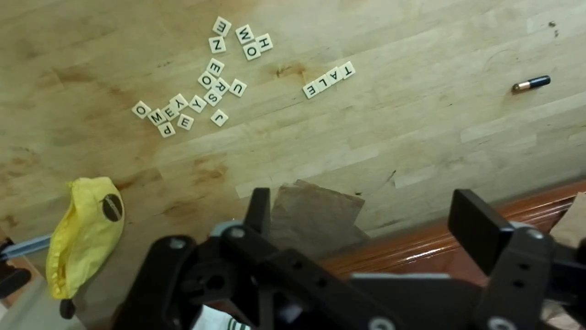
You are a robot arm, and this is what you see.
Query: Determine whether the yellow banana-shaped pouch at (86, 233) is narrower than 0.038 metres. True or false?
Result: False.
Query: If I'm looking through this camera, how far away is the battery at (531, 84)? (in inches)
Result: 19.6 inches.
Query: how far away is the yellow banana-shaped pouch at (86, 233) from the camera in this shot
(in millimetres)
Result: 476 millimetres.
